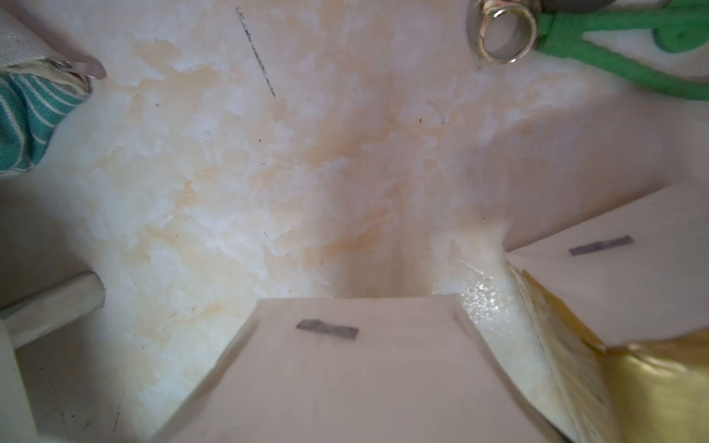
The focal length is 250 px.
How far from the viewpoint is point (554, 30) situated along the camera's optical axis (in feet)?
0.346

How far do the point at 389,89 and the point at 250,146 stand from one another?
82mm

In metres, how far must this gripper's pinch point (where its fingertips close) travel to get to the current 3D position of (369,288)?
0.058

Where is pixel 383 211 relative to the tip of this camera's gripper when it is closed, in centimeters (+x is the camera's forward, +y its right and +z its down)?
(4.5, 1.5, -5.4)

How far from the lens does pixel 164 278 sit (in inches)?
6.65

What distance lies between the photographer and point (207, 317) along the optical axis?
6.76 inches

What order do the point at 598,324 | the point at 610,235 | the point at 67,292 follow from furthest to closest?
1. the point at 67,292
2. the point at 610,235
3. the point at 598,324

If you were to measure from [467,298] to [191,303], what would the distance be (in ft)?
0.592

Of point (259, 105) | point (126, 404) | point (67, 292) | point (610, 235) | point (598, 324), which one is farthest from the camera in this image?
point (126, 404)

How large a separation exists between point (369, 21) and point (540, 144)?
0.102m

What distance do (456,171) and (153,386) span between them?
26.3 centimetres

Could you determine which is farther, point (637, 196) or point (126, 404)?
point (126, 404)

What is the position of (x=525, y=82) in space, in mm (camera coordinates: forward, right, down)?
(118, 80, -60)

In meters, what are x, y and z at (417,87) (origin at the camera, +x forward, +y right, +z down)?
(0.125, 0.030, -0.061)

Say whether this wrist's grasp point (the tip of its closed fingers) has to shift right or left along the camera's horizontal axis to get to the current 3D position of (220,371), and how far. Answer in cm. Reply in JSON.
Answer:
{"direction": "left", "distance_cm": 4.2}

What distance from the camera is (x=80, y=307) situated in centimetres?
16.5

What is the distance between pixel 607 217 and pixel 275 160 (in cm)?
17.0

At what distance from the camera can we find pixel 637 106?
0.376ft

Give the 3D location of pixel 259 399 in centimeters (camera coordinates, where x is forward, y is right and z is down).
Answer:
(6.5, -2.6, 4.5)

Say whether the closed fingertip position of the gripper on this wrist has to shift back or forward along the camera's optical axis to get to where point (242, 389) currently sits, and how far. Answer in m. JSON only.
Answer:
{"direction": "back", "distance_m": 0.026}

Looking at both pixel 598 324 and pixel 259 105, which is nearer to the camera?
pixel 598 324

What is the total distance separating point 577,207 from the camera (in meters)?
0.127

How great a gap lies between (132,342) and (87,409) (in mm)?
88

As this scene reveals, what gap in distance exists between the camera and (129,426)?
205mm

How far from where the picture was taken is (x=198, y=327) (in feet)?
0.573

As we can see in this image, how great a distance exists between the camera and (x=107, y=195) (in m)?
0.161
